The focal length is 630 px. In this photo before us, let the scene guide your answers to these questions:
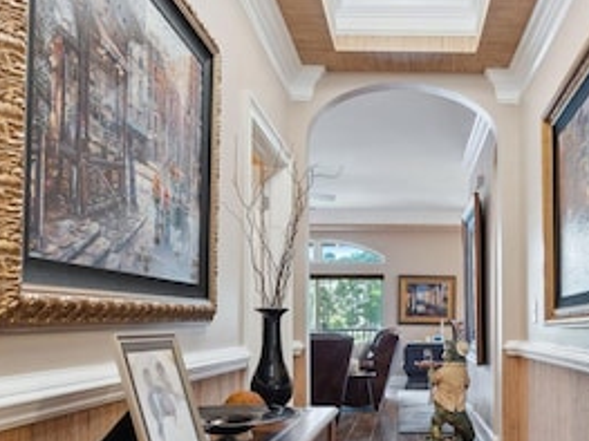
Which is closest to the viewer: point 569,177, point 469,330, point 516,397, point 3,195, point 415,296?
point 3,195

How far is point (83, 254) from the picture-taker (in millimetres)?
1442

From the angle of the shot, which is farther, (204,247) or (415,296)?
(415,296)

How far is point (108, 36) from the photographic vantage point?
1.62 meters

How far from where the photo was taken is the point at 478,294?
5.43 meters

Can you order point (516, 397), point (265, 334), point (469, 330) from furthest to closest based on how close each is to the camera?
point (469, 330) → point (516, 397) → point (265, 334)

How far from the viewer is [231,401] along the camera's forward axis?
6.04ft

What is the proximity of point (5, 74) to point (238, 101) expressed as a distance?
167 cm

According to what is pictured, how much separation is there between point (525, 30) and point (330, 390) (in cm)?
485

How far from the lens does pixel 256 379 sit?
2.05 meters

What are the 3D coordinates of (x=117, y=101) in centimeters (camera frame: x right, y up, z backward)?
(-39, 26, -165)

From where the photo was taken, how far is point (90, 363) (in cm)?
149

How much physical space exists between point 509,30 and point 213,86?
68.6 inches

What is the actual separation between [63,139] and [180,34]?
31.5 inches

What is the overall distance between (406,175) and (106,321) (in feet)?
21.3

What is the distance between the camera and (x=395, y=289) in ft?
34.0

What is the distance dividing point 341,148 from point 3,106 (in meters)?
5.61

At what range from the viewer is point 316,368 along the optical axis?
7.04 meters

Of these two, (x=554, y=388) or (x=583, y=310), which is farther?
(x=554, y=388)

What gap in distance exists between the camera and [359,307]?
1066cm

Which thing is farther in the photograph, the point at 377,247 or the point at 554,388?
the point at 377,247

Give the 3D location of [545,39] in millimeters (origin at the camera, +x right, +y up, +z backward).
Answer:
(1244, 886, -3090)

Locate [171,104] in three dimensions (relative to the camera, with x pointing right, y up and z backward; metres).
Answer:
(-0.32, 0.31, -1.98)
